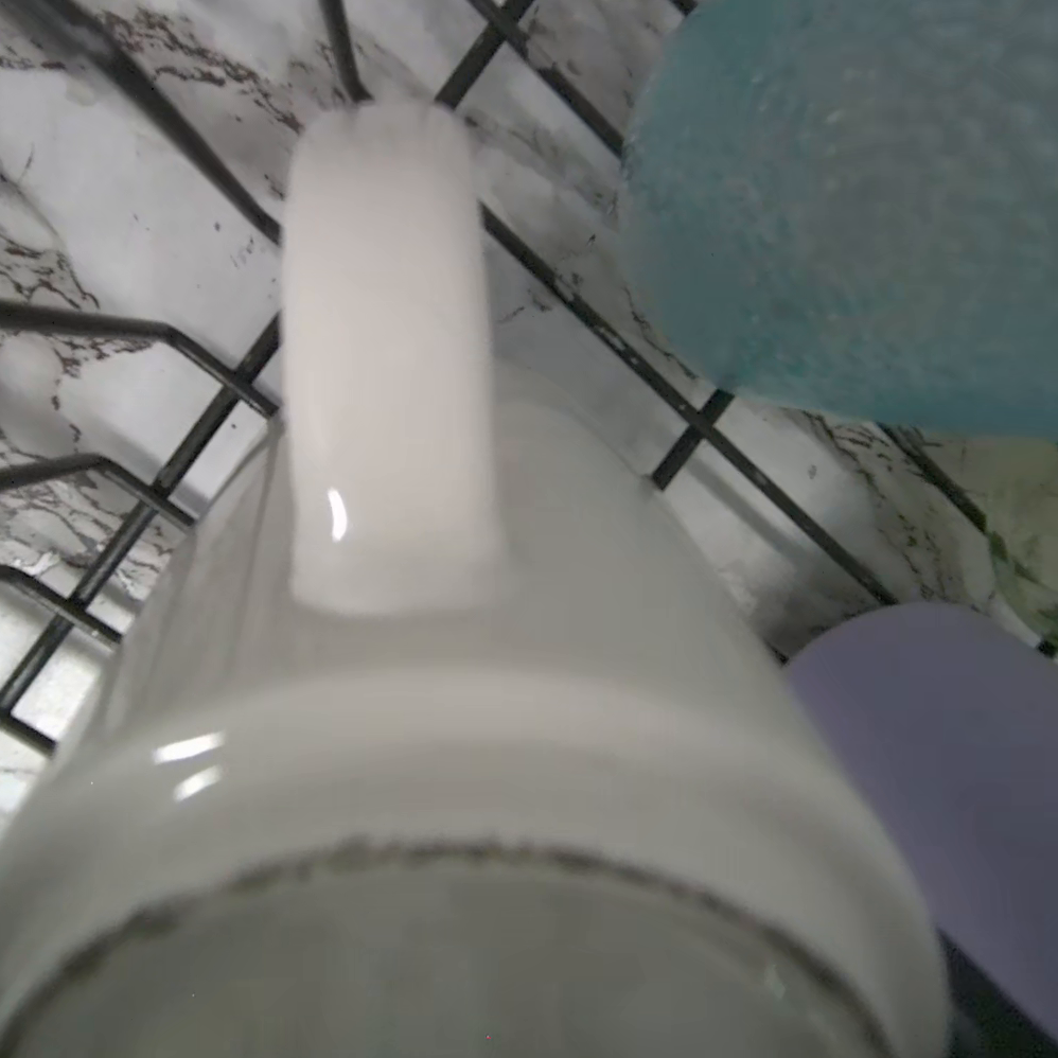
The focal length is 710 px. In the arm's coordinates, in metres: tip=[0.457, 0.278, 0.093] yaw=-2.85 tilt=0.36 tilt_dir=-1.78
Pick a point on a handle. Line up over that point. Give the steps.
Handle: at (386, 281)
Spot straight below the gripper: (389, 625)
Gap right in the image ~ -0.011 m
Gap up in the image ~ 0.068 m
Image right, in the arm's axes = (cos(yaw), sin(yaw)) = (cos(-2.85), sin(-2.85)) = (-0.958, -0.287)
Image up, in the arm's axes = (-sin(yaw), cos(yaw)) = (0.287, -0.958)
Move = gap right * image right + gap up * image up = -0.011 * (-0.958, -0.287) + 0.068 * (0.287, -0.958) = (0.030, -0.062) m
Target = tip + move = (0.457, 0.278) + (0.030, -0.062) = (0.487, 0.216) m
Length of the move = sqrt(0.030**2 + (-0.062)**2) = 0.069 m
Lined up to begin with (within 0.02 m)? 0.069 >= 0.02, so no
